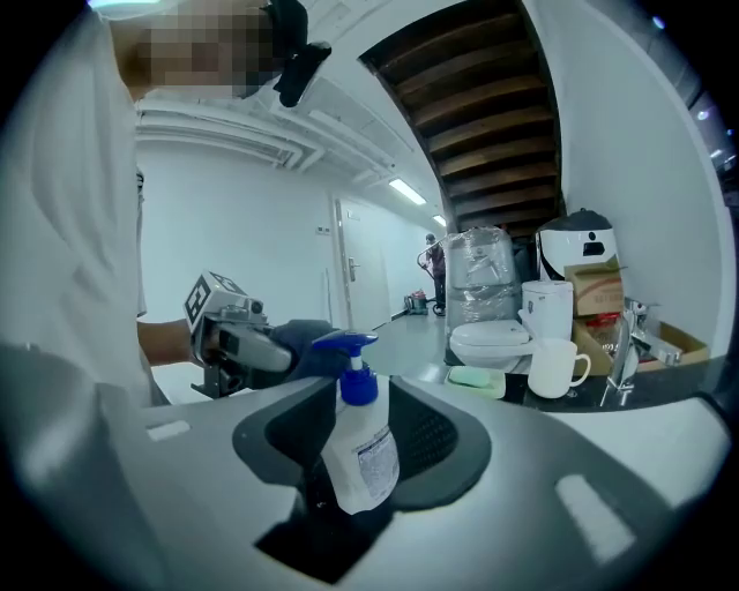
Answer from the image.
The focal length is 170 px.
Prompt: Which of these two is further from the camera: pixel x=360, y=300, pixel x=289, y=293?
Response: pixel x=360, y=300

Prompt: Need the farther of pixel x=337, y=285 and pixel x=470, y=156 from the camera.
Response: pixel x=337, y=285

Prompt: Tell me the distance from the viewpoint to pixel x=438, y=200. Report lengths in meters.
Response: 3.42 m

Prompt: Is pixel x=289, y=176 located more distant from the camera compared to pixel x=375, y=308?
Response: no

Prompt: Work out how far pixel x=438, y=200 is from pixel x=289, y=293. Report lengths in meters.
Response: 3.55 m

